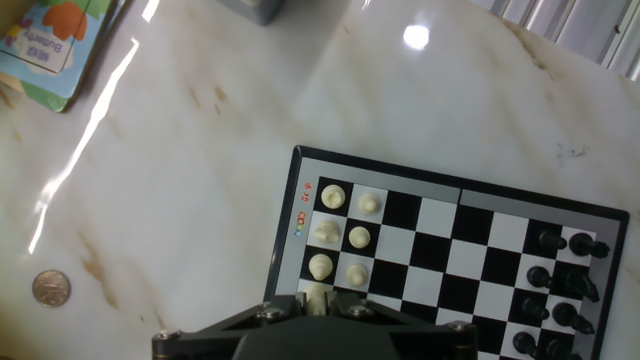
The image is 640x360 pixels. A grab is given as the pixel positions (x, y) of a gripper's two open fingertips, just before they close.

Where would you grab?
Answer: [[292, 265], [348, 266]]

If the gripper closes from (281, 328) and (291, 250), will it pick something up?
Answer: No

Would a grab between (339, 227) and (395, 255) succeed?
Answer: No

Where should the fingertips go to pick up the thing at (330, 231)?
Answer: [[324, 253], [329, 207]]

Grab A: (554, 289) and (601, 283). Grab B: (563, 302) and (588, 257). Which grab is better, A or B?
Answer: A

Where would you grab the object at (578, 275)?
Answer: [[556, 288], [598, 278]]

